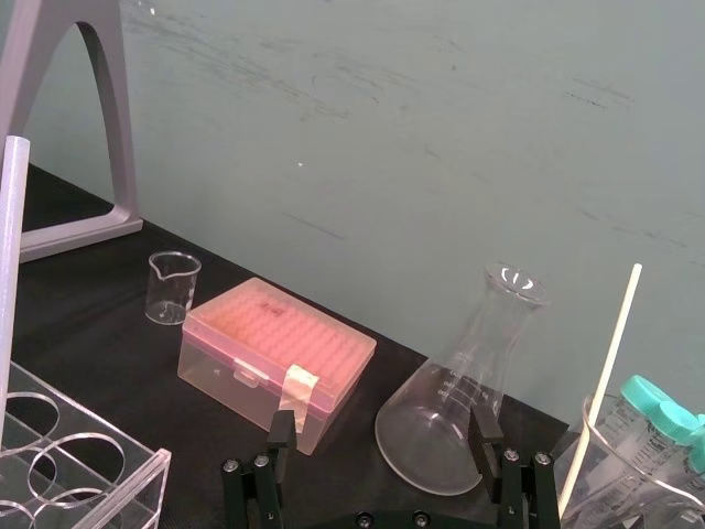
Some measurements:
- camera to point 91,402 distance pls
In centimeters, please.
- 26.7 cm
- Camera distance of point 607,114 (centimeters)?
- 54.1 cm
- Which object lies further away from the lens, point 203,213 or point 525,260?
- point 203,213
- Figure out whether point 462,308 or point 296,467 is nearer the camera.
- point 296,467
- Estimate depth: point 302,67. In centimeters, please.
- 64.1 cm
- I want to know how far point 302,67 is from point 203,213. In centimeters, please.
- 31.2 cm
